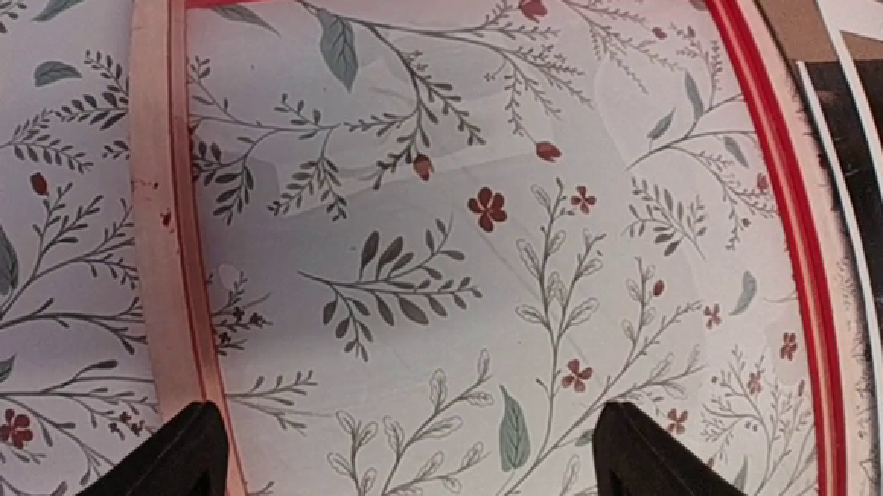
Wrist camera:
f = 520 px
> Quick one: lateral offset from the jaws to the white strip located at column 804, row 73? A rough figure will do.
27 centimeters to the right
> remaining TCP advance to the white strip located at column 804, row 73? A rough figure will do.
22 centimeters
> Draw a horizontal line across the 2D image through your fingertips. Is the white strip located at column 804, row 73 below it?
no
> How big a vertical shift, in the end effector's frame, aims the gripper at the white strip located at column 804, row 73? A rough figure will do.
3 centimeters up
